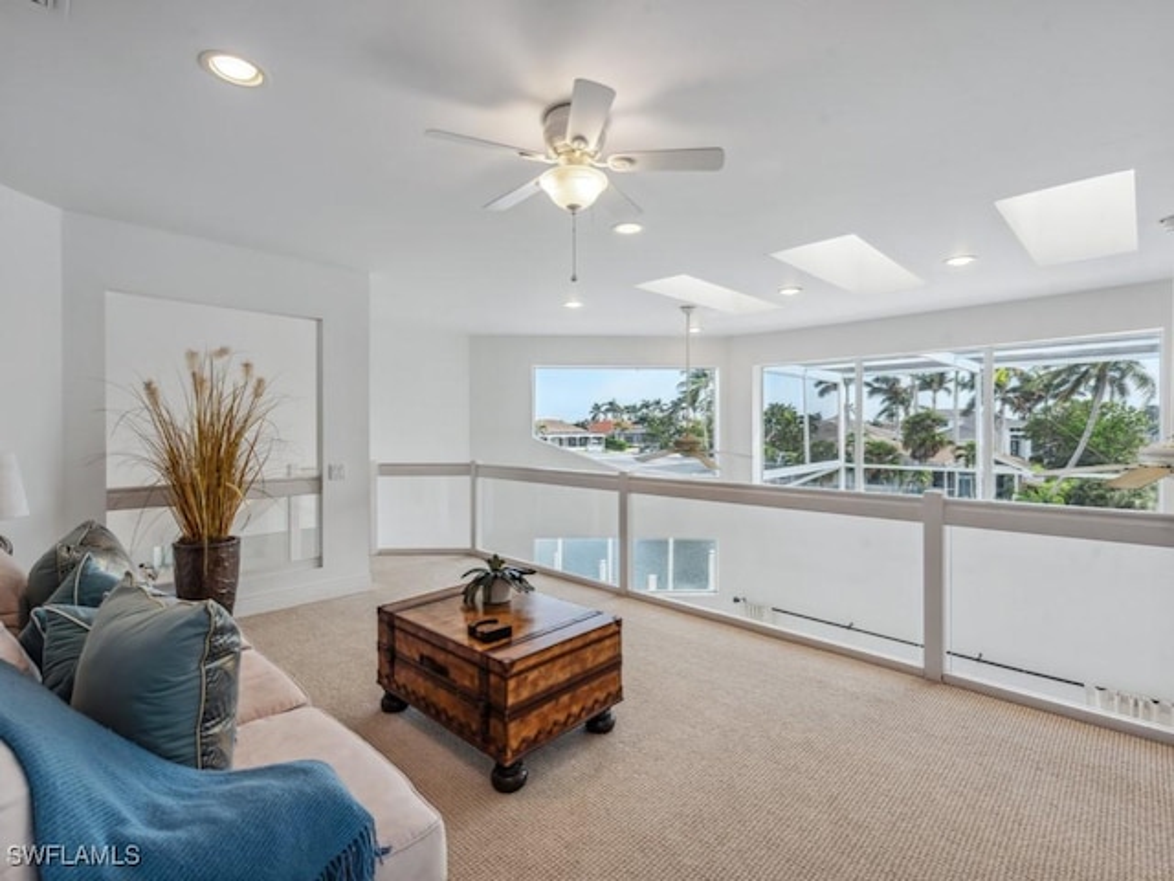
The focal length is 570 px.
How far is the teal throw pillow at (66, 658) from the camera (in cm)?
141.3
